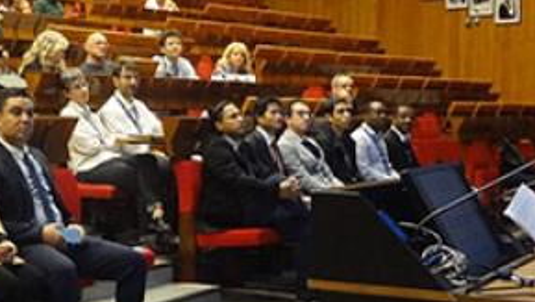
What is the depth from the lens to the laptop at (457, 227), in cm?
265.8
